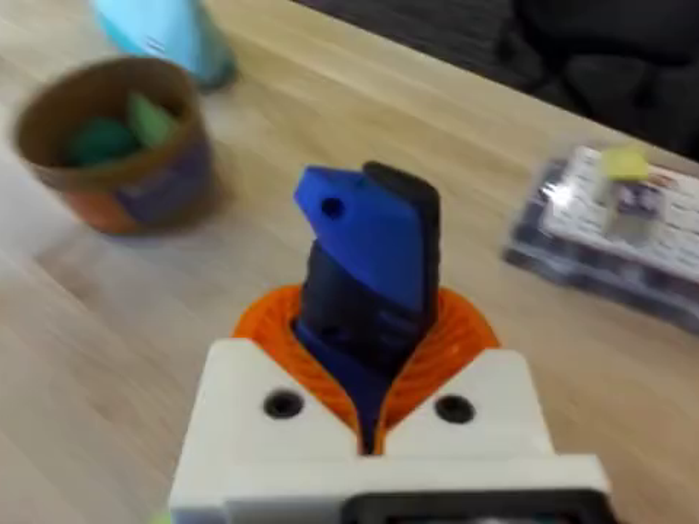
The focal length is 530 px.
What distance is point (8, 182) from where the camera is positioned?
48.2cm

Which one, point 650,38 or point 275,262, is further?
point 650,38

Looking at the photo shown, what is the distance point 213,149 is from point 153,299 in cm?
16.1

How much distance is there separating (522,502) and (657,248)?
337mm

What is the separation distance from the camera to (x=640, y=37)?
1.165m

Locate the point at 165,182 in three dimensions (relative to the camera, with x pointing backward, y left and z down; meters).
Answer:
(-0.413, 0.143, -0.062)

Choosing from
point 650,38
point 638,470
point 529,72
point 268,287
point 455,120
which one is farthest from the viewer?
point 529,72

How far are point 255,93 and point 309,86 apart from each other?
0.180 feet

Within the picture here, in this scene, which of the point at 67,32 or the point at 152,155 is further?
the point at 67,32

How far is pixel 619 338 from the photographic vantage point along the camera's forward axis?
0.383 m

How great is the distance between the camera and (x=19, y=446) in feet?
1.159

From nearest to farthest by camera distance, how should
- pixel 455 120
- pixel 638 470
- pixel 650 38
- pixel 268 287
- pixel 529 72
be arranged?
pixel 638 470
pixel 268 287
pixel 455 120
pixel 650 38
pixel 529 72

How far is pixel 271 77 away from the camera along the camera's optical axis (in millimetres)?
548

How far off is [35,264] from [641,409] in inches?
18.34

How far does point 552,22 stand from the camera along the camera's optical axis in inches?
50.24

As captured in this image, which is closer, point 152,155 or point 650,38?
point 152,155

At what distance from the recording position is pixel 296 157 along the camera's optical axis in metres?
0.487

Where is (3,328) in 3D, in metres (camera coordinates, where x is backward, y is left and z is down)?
(-0.402, 0.260, 0.050)

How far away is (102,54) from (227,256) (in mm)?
317

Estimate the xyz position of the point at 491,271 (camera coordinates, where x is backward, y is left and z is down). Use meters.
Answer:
(-0.415, -0.110, 0.007)

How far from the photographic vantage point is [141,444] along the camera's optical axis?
349 millimetres

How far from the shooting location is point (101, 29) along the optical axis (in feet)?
1.962

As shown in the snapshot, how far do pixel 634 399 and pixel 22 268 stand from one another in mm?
469
